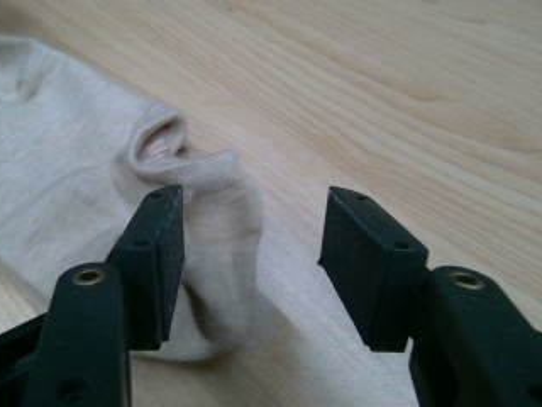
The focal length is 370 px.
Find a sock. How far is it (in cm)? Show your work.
Position in the image: (41, 148)
Edge pixels: (28, 298), (131, 92)
Size in the image = √((131 − 28)² + (298 − 92)²) = 230 px
Real size ≈ 8.8 cm
Distance = focal length × real size / size in the image = 370 × 8.8 / 230 = 14.2 cm
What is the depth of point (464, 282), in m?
0.067
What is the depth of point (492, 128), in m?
0.182
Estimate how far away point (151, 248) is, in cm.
7.1
